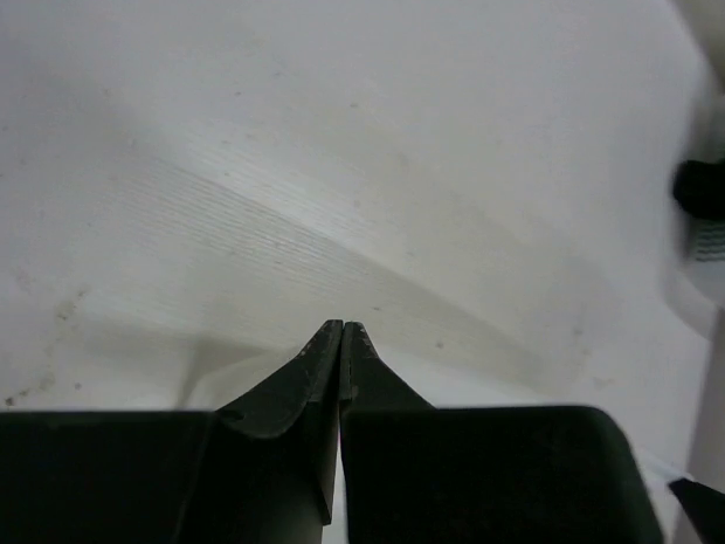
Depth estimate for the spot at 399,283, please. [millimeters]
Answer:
331 mm
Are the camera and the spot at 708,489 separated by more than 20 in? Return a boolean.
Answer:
False
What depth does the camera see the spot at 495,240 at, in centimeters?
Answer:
39.0 cm
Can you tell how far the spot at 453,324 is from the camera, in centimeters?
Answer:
36.6 cm
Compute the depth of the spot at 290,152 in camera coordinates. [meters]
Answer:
0.278 m
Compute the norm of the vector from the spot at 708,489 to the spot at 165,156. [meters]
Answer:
0.424 m
